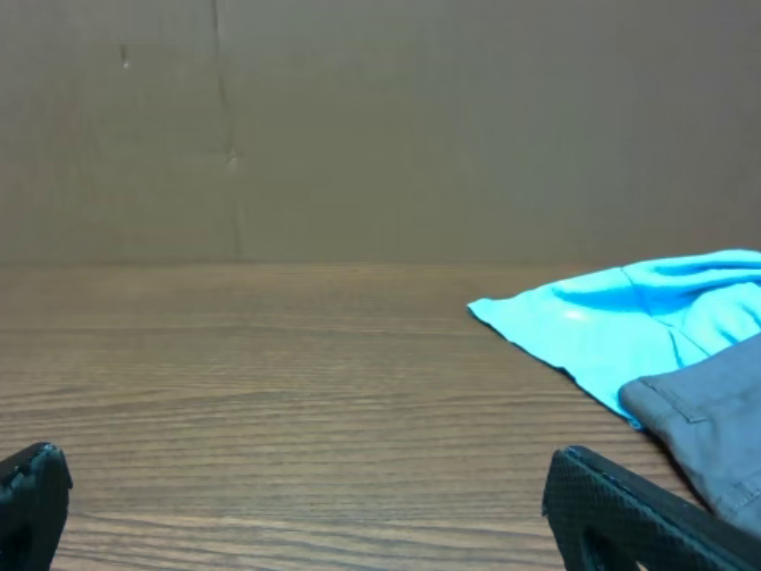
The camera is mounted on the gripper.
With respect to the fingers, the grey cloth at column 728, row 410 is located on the right.
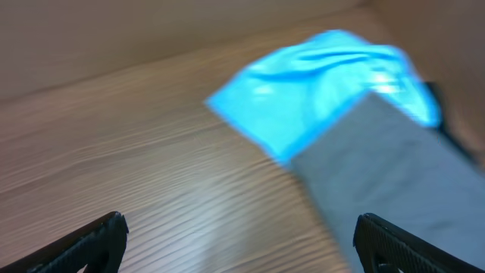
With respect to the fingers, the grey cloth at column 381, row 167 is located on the right.
